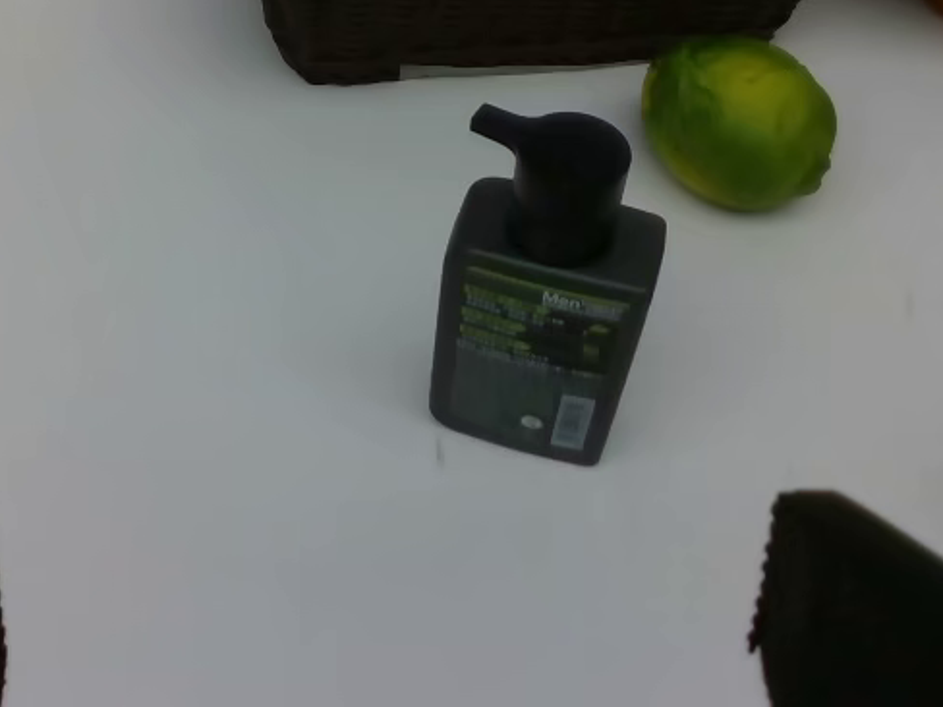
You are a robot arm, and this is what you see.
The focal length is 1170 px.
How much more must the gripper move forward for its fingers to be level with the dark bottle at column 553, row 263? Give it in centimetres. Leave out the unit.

21.4

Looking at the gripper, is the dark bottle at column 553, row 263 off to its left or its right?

right

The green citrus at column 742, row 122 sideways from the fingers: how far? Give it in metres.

0.153 right

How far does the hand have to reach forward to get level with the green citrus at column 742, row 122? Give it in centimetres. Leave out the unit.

34.0

